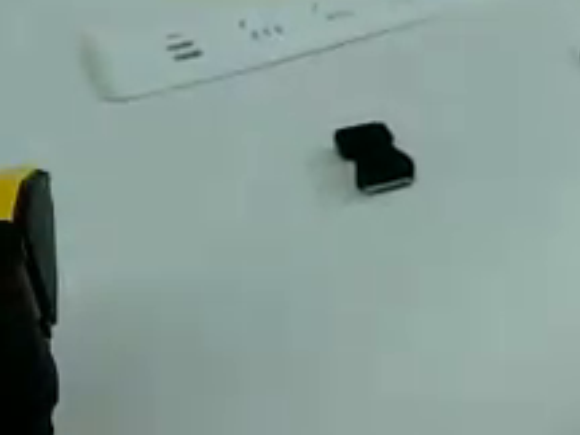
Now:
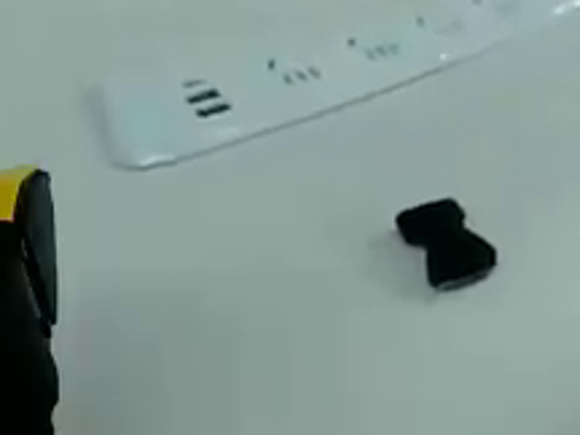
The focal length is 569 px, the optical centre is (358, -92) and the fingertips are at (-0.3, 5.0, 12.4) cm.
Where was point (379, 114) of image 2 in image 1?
[331, 64]
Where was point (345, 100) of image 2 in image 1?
[301, 51]
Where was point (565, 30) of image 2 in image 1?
[511, 2]
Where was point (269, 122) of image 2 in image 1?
[235, 67]
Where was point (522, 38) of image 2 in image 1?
[469, 7]
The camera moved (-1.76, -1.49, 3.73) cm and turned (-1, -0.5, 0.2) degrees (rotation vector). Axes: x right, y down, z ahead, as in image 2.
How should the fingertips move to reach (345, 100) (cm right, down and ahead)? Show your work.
Same point in image 1: (301, 51)
Lens distortion: small
With the camera's turn undone = (301, 51) rotated by (1, 0.5, -0.2) degrees = (307, 41)
Shift in y = 41 - 100 = -59 px
Pixels from centre = 41 - (-92) = 133 px
Depth = (focal length × move down - pixels from centre × move ahead) / shift = (569 × (-1.49) - 133 × 3.73) / (-59) = (-847.81 - 496.09) / (-59) = -1343.9 / (-59) = 22.8 cm
Right of the camera ≈ -0.5 cm
Down from the camera ≈ 8.0 cm
From the fingertips = (right, down, depth) - fingertips = (-0.5, 8.0, 22.8) - (-0.3, 5.0, 12.4) = (-0.2, 3.0, 10.4) cm
Would closing now pinch that exact spot? no
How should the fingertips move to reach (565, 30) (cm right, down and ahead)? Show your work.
Same point in image 1: (511, 2)
Lens distortion: too large to triangulate
Depth by eye ≈ 27.9 cm
Right of the camera ≈ 10.8 cm
Down from the camera ≈ 6.4 cm
From the fingertips = (right, down, depth) - fingertips = (10.8, 6.4, 27.9) - (-0.3, 5.0, 12.4) = (11.1, 1.4, 15.5) cm
Would closing now pinch that exact spot? no
